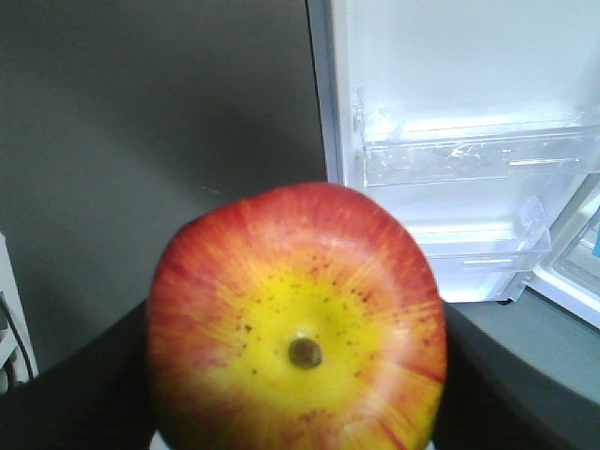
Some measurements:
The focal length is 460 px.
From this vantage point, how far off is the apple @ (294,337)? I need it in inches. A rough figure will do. It's 3 in away.
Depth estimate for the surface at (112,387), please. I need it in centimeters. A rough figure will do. I'd say 7 cm.
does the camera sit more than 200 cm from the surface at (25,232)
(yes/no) No
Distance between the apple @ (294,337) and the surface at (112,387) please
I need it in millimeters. Just about 32 mm.
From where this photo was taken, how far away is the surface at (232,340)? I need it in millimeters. 80 mm.
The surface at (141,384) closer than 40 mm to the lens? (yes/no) No
